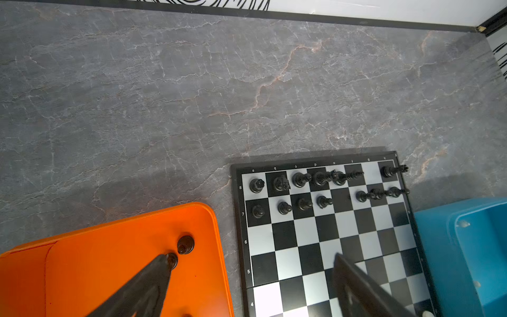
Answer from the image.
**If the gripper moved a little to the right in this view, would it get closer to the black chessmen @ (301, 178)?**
Yes

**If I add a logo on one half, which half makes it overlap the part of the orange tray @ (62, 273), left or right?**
Left

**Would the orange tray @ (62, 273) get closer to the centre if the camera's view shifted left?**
Yes

